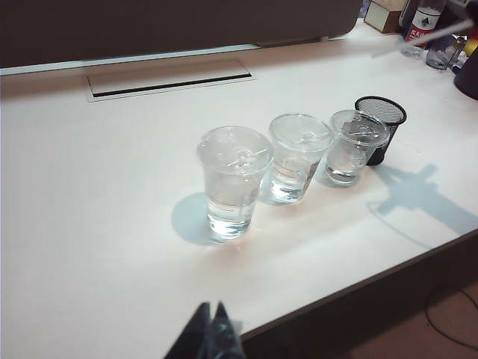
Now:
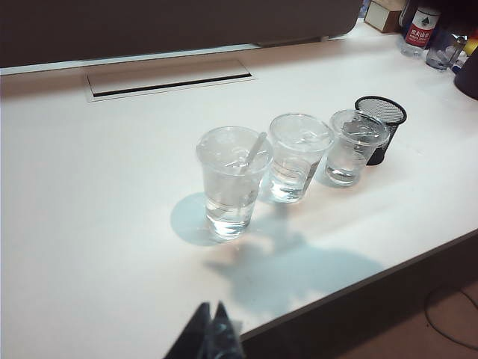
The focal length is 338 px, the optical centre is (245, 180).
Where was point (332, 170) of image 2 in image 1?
[332, 170]
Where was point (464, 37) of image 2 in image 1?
[464, 37]
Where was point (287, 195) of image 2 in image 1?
[287, 195]
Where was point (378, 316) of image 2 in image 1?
[378, 316]
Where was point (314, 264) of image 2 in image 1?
[315, 264]
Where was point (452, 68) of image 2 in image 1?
[452, 68]
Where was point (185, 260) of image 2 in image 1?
[186, 260]
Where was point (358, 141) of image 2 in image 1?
[358, 141]
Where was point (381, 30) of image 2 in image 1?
[381, 30]
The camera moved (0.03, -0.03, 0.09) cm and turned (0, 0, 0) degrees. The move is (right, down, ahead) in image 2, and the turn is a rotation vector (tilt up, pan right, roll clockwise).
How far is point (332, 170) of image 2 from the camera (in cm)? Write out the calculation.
Match in image 1: (332, 170)
Lens distortion: small
Corrected for the turn = (332, 170) rotated by (0, 0, 0) degrees = (332, 170)
Parallax in x = 332 − 332 = 0 px, too small to triangulate
Depth ≈ 59.7 cm
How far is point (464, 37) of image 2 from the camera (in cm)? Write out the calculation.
Match in image 1: (464, 37)
Lens distortion: small
Corrected for the turn = (464, 37) rotated by (0, 0, 0) degrees = (464, 37)
Parallax in x = 464 − 464 = 0 px, too small to triangulate
Depth ≈ 94.2 cm
